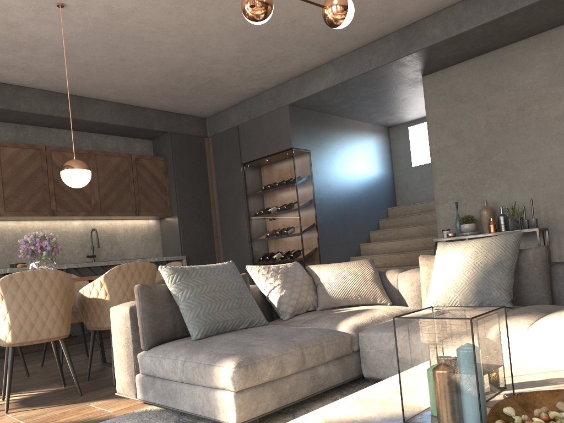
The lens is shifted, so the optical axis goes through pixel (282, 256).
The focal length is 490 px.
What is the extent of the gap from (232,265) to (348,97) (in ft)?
13.3

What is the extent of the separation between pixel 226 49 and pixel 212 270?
3.32m

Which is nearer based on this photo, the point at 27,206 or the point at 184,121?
the point at 27,206

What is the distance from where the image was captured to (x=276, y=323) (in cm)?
315

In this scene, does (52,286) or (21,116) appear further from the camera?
(21,116)

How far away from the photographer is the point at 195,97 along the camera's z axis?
6.58 metres

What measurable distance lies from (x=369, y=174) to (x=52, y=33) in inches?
184

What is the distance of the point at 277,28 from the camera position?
4.85 meters

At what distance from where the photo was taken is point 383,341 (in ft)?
8.19

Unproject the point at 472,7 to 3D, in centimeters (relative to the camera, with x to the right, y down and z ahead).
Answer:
(179, -234, 459)

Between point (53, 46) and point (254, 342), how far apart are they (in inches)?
160

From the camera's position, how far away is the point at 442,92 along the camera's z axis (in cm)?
561

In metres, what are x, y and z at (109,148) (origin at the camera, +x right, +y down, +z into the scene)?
(-2.44, -1.51, 6.86)

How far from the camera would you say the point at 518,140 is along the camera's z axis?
5070mm

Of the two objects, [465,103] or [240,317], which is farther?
[465,103]

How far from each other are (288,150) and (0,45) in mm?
3319

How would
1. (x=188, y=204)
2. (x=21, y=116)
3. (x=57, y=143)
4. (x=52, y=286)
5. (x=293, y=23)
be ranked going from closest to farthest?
(x=52, y=286) < (x=293, y=23) < (x=21, y=116) < (x=57, y=143) < (x=188, y=204)

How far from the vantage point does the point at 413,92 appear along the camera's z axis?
6329 mm

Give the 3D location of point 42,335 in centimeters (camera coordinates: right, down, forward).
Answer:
(-149, 49, 302)

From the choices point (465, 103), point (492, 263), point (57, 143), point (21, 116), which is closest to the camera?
point (492, 263)

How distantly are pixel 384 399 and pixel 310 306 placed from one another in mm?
1914

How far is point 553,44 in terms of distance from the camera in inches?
188

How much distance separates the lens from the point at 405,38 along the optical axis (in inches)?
200
